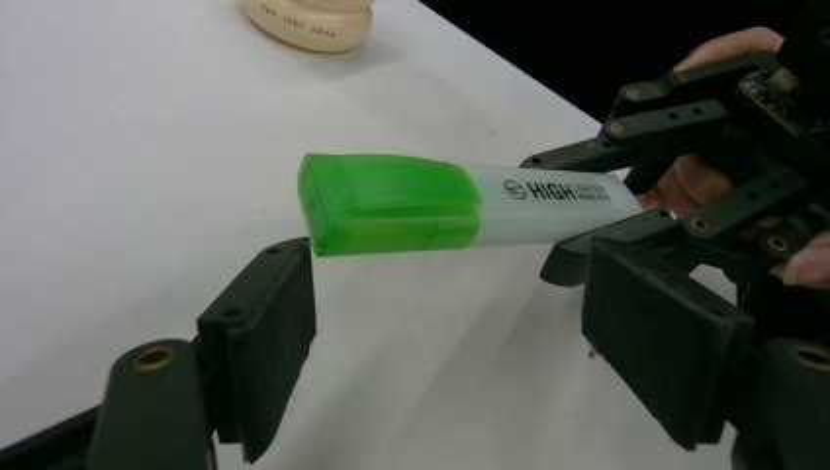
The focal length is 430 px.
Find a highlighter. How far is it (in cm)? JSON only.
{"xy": [388, 202], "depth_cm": 10.5}
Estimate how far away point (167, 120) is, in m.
0.223
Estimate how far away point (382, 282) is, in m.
0.209
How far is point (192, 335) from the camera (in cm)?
15.8
